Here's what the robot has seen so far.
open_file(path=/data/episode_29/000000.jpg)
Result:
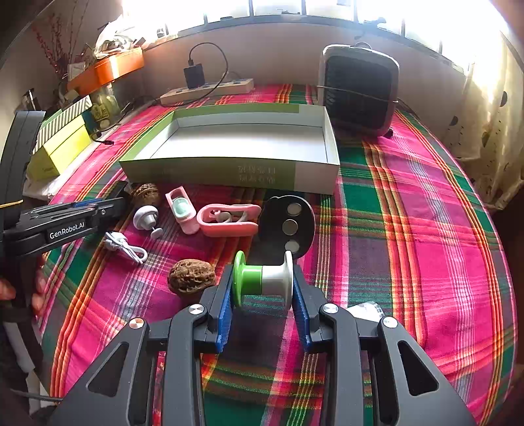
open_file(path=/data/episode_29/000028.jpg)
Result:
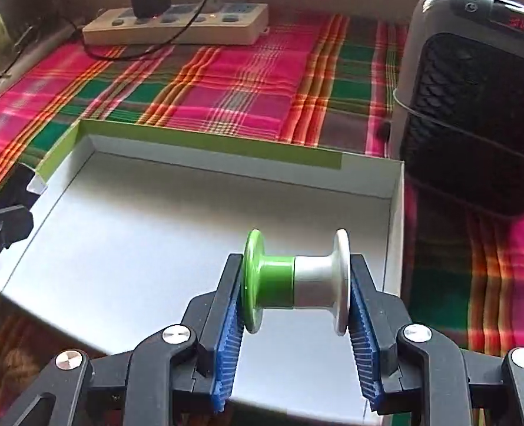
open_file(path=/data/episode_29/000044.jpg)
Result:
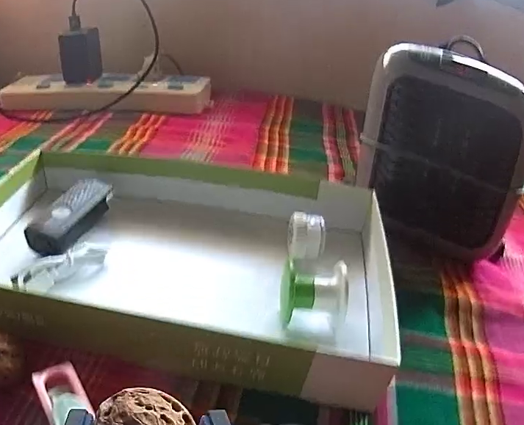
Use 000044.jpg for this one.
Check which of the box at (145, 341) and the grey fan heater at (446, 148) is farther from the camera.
The grey fan heater.
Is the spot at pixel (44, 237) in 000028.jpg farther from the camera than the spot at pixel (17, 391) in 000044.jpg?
Yep.
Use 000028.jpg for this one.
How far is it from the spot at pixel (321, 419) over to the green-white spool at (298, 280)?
~6.6cm.
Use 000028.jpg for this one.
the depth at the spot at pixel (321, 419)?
~12.4cm.
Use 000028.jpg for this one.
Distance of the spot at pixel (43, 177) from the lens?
~22.9cm.
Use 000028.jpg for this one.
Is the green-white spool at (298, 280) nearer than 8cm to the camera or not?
Nope.
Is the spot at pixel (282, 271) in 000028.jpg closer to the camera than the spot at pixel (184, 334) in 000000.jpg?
Nope.
